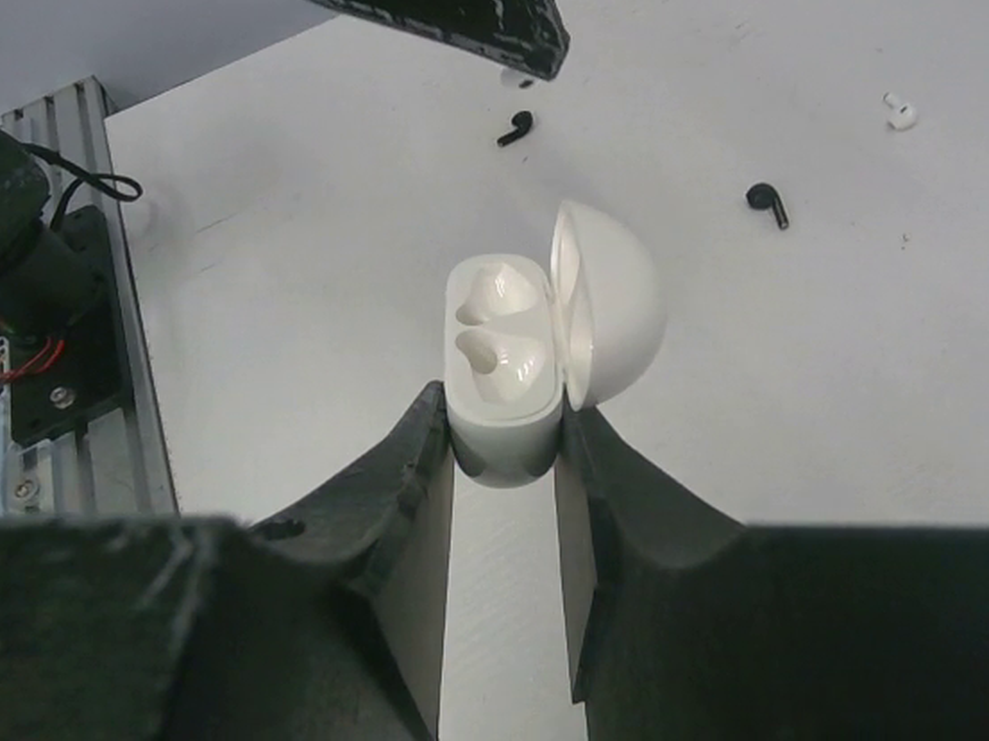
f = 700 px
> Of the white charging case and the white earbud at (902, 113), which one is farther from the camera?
the white earbud
